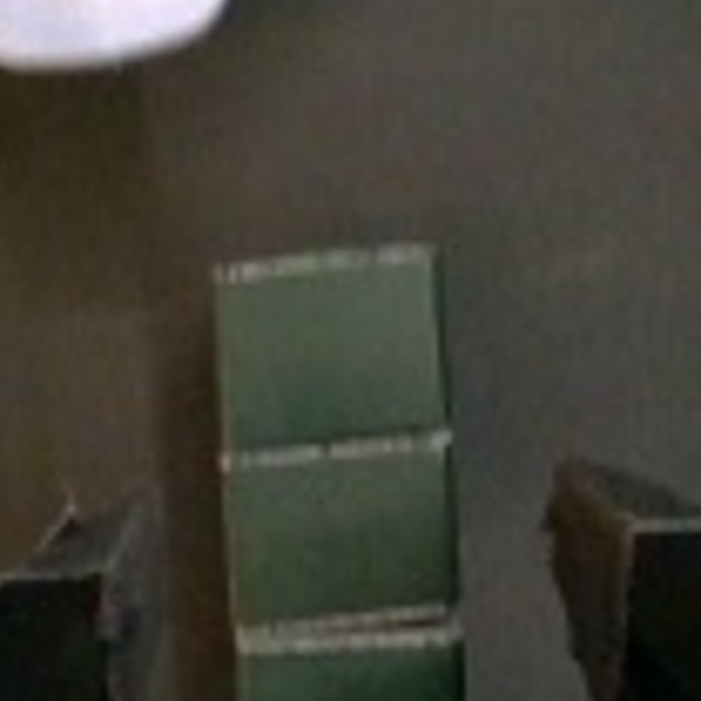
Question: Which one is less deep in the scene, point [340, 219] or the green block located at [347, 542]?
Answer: The green block located at [347, 542], it seems.

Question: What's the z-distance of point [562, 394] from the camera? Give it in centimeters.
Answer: Roughly 19.1 centimeters from the viewpoint.

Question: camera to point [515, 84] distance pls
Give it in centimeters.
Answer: Its depth is about 19.2 centimeters.

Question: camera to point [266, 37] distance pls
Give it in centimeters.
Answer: It's 19.0 centimeters away.

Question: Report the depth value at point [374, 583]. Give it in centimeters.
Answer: I'd say 14.3 centimeters.

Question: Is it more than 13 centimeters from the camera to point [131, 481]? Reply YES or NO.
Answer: YES

